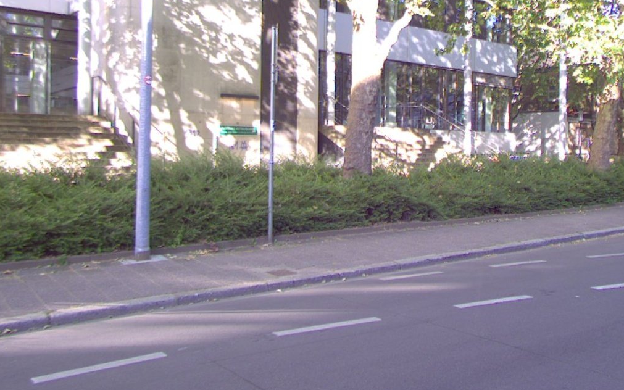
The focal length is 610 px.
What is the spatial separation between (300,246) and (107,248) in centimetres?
268

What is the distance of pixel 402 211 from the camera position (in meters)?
11.6

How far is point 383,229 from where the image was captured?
1081 cm

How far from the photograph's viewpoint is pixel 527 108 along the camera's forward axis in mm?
43420

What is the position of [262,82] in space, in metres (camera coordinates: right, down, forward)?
(-1.49, -3.28, 18.58)

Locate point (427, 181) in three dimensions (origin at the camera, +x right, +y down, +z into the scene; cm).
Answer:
(251, -30, 1319)

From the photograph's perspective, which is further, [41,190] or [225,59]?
[225,59]

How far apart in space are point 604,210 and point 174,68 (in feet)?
38.5

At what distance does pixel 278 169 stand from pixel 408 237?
2861 mm

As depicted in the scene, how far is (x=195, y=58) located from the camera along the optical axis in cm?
1721

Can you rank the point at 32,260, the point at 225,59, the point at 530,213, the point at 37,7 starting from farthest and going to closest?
the point at 37,7, the point at 225,59, the point at 530,213, the point at 32,260

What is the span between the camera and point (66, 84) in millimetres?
22001

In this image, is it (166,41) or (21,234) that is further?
(166,41)

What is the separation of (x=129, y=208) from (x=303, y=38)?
38.8 ft

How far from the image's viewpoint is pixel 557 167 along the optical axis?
1603 cm

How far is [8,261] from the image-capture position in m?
7.49

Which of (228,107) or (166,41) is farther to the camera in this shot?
(228,107)

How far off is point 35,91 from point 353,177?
13624 millimetres

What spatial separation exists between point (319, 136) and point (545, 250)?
40.0 feet

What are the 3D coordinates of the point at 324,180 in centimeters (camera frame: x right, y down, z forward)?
(24, -26, 1119)

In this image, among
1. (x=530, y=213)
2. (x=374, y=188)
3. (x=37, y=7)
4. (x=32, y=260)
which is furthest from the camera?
(x=37, y=7)

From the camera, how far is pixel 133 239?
842cm

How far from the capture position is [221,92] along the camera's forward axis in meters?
17.8
